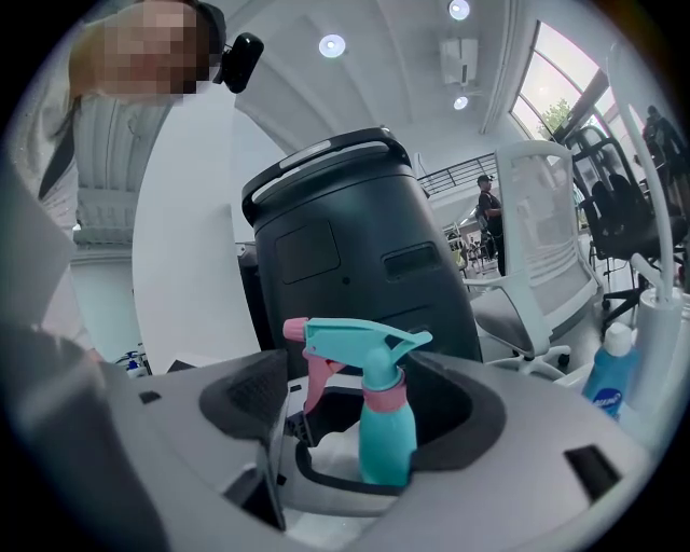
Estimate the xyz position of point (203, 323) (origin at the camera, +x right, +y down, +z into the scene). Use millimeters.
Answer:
(-286, 102, 262)

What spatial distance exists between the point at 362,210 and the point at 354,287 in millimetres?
172

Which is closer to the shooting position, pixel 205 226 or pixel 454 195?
pixel 205 226

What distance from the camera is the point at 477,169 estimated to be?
3847mm

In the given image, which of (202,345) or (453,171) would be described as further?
(453,171)

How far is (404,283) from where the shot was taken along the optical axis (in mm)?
328

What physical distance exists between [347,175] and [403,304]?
12.98 inches

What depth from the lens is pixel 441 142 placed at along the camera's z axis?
3.93m

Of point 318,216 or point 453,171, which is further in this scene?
point 453,171

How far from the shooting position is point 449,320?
12.50 inches

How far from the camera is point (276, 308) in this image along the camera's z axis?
15.97 inches

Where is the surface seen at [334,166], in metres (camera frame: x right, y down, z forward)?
(-0.024, -0.273, 0.370)

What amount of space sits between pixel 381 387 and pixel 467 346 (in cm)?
37.4

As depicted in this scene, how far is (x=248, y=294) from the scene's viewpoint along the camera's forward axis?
64.7cm

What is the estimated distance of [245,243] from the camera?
28.83 inches

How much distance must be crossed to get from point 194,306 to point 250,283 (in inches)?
17.06

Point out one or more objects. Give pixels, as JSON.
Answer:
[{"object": "person", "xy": [488, 215]}, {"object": "pink trigger", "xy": [316, 381]}]

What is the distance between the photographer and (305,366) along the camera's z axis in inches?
14.55
